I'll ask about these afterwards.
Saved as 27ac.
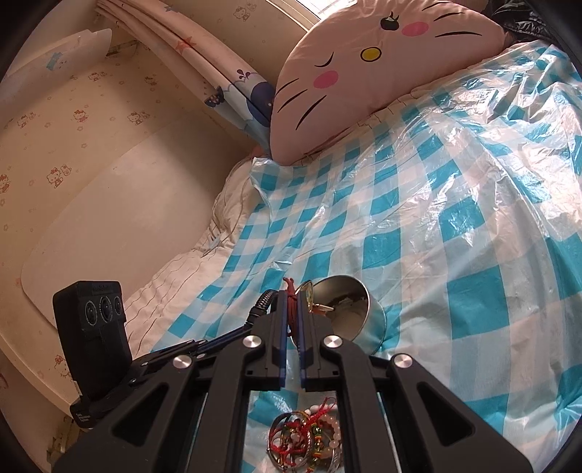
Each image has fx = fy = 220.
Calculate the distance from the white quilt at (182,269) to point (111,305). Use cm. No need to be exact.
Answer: 51 cm
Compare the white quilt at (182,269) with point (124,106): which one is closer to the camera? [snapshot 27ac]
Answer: The white quilt at (182,269)
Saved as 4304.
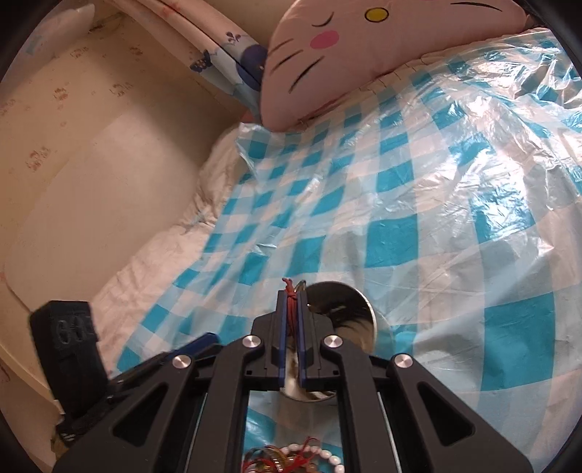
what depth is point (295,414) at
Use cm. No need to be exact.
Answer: 16 cm
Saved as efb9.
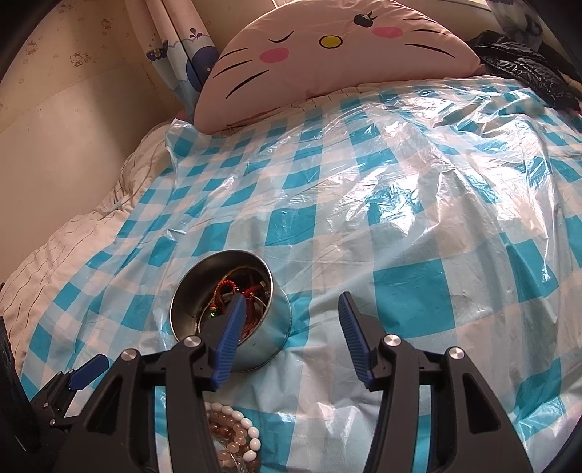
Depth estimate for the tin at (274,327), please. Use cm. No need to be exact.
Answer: 15 cm
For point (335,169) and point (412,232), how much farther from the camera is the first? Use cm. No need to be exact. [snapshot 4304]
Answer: 21 cm
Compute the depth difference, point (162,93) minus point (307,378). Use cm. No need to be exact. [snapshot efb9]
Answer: 72 cm
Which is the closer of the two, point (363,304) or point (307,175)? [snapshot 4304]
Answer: Point (363,304)
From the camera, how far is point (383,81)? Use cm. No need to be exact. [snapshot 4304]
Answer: 49 cm
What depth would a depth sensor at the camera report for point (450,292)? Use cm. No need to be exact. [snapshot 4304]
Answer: 13 cm
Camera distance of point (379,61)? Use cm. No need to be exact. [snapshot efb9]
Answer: 48 cm
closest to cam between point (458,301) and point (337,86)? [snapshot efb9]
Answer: Point (458,301)
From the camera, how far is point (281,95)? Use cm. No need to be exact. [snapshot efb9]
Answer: 65 cm
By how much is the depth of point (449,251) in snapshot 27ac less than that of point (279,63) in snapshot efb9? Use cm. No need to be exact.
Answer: 37 cm
